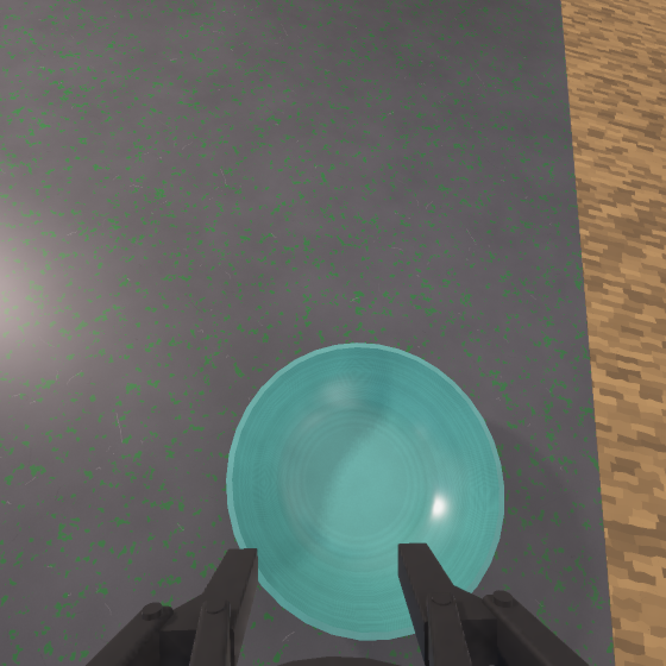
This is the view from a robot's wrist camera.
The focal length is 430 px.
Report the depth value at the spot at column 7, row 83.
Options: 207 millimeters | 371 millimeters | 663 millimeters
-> 371 millimeters
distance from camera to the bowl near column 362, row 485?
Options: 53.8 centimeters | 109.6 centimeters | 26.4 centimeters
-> 26.4 centimeters
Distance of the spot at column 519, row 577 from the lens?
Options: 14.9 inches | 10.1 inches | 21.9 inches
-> 10.1 inches
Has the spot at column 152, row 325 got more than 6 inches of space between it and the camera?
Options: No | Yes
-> Yes
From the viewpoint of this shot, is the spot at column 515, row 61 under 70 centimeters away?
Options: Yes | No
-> Yes
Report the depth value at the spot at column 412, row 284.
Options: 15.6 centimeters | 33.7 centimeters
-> 33.7 centimeters
